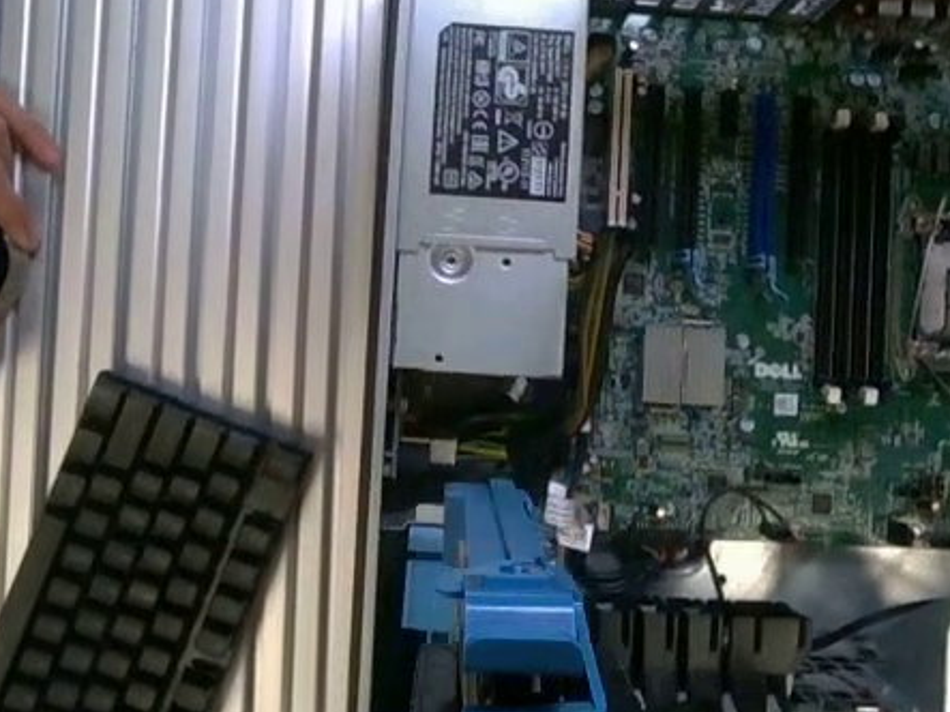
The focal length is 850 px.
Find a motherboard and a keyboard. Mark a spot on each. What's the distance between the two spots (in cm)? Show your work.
Motherboard: pixel (865, 329), depth ≈ 46.4 cm
Keyboard: pixel (121, 625), depth ≈ 43.0 cm
Difference in the image plane ≈ 42.6 cm
Depth difference = 46.4 − 43.0 = 3.4 cm
Total distance = √(difference in the image plane² + depth difference²) = √(42.6² + 3.4²) = 42.7 cm
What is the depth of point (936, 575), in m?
0.474
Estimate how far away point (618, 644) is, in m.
0.388
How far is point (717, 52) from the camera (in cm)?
46.7
